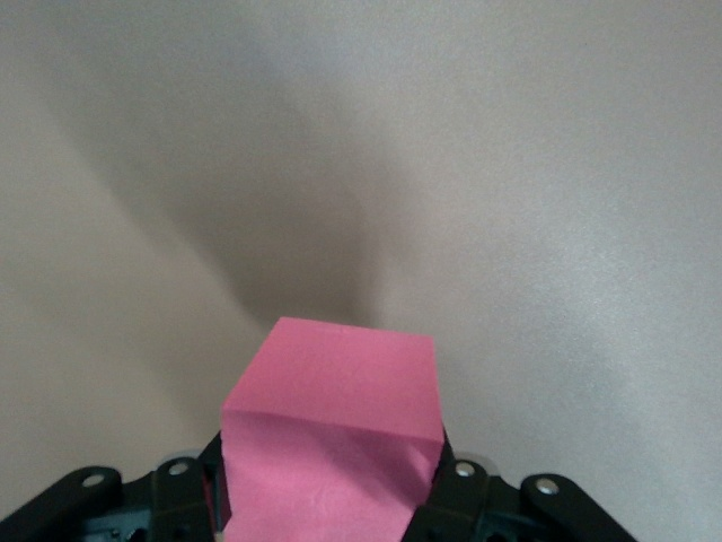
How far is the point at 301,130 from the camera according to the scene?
20.1 centimetres

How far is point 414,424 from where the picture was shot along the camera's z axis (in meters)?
0.117

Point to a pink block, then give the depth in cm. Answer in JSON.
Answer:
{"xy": [339, 417], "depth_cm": 11.7}

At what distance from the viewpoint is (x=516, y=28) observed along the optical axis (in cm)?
17.7

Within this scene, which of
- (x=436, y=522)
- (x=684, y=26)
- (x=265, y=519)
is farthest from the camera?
(x=684, y=26)

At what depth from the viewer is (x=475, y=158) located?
0.196 meters

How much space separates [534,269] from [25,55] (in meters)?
0.262

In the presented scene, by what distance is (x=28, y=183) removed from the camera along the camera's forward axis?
0.746 feet

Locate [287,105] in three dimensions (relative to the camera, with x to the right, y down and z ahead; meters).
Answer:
(-0.035, -0.077, 0.198)

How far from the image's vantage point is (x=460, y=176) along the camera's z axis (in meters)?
0.200

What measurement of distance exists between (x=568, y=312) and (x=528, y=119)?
0.095 meters

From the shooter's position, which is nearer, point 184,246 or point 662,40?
point 662,40

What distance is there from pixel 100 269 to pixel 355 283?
143mm

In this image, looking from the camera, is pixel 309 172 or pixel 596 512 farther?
pixel 309 172

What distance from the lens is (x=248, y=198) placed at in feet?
0.708

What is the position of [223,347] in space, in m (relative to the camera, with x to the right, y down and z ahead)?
(-0.080, 0.041, 0.249)

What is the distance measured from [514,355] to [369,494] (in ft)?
0.442

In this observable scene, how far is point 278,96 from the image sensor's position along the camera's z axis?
197mm
